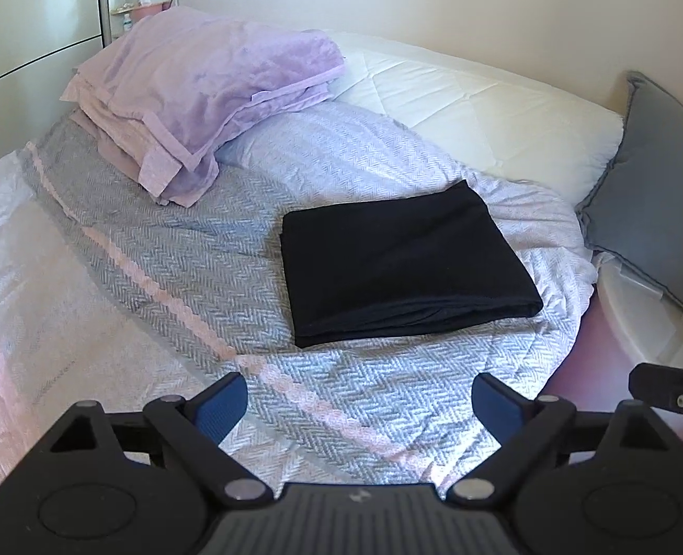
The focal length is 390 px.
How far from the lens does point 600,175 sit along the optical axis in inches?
25.93

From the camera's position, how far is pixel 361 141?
732mm

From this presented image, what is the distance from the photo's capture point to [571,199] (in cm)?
68.1

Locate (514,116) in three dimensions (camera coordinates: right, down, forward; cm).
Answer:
(34.6, -33.2, 68.7)

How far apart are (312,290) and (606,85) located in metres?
0.823

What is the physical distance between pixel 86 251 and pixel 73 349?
0.220 metres

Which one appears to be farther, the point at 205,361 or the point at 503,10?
the point at 503,10

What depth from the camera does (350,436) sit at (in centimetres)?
41.6

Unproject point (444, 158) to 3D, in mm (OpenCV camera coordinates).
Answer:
(201, -237, 725)

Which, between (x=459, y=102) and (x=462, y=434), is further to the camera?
(x=459, y=102)

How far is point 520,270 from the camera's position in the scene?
1.824 feet

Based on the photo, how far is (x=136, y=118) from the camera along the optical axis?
0.647m

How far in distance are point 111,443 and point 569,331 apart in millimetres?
585

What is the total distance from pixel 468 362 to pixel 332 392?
0.576ft

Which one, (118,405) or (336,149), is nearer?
(118,405)

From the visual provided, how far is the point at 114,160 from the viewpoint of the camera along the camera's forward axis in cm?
75.8

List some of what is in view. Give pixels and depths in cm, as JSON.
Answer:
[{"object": "black garment", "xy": [399, 264], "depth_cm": 56.0}, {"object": "grey herringbone bedspread", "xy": [169, 264], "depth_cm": 59.6}]

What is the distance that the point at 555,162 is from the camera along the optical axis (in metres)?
0.669
